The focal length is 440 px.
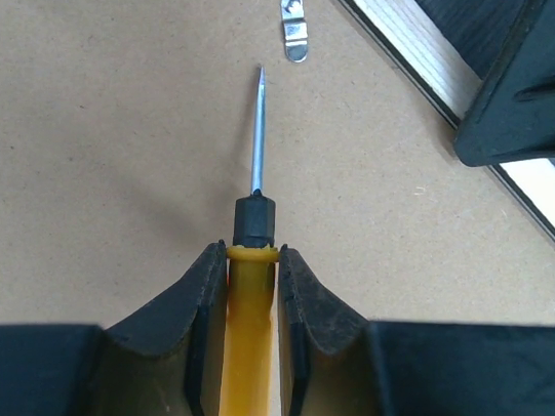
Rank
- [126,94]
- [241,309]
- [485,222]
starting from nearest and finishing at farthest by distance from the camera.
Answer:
[241,309], [126,94], [485,222]

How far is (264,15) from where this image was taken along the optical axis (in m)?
0.153

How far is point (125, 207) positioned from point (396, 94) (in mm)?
110

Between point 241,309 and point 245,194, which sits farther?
point 245,194

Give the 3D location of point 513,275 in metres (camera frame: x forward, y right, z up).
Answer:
(0.195, 0.101, -0.029)

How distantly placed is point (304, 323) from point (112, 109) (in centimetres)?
11.2

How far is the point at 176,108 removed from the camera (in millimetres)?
158

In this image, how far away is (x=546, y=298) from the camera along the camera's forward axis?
0.200m

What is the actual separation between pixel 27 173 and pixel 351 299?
5.37 inches

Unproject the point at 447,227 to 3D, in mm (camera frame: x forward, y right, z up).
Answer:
(184, 69, -8)

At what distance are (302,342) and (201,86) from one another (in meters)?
0.113

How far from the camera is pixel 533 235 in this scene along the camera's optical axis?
0.625 feet

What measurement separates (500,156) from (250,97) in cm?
9.0

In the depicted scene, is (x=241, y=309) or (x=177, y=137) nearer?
(x=241, y=309)

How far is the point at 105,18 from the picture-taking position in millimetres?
147

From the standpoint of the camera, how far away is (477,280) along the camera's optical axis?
0.193m

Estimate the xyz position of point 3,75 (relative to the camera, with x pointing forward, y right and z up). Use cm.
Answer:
(14.7, -9.5, 4.6)

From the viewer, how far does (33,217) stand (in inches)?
6.39

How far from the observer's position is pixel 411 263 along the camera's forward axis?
0.187 meters

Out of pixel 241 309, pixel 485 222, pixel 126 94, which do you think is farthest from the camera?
pixel 485 222

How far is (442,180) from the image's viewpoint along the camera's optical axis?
0.178m

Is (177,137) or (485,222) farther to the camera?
(485,222)

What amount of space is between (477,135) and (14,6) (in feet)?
0.532
